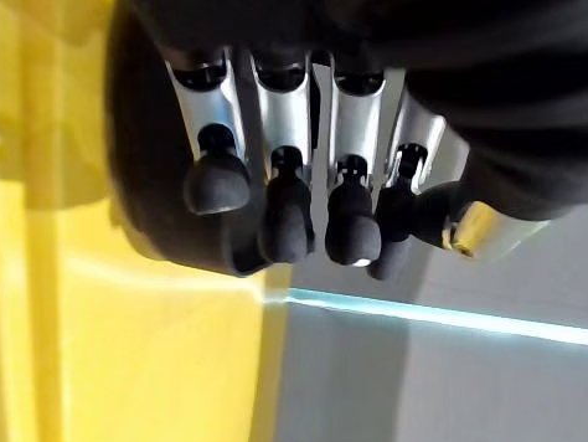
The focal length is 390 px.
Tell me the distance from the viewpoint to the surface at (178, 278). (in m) 0.21
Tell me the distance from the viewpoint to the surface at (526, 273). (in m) 0.81
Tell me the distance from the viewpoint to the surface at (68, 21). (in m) 0.12
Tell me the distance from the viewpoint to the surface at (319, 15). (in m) 0.07
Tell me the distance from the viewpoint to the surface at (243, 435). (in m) 0.42
